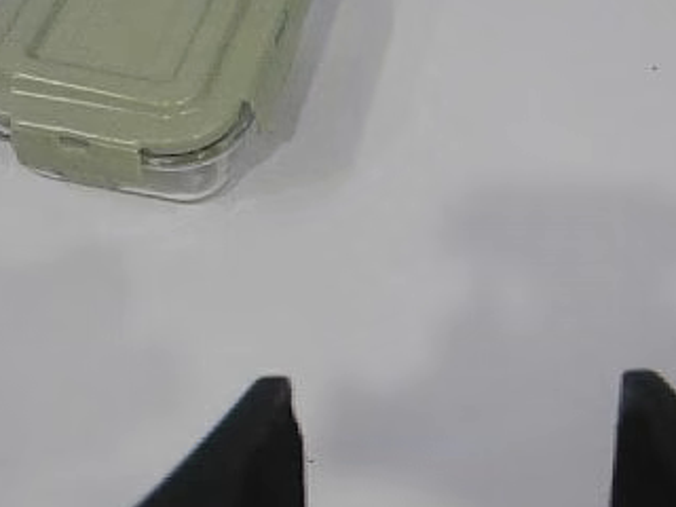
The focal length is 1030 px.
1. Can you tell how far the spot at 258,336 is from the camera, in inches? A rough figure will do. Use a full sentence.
The spot at 258,336 appears at a camera distance of 15 inches.
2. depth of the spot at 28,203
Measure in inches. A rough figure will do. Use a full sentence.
Looking through the camera, the spot at 28,203 is about 17 inches away.
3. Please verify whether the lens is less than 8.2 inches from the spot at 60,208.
No.
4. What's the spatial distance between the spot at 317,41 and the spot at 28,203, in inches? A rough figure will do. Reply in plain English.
Straight-line distance, the spot at 317,41 to the spot at 28,203: 6 inches.
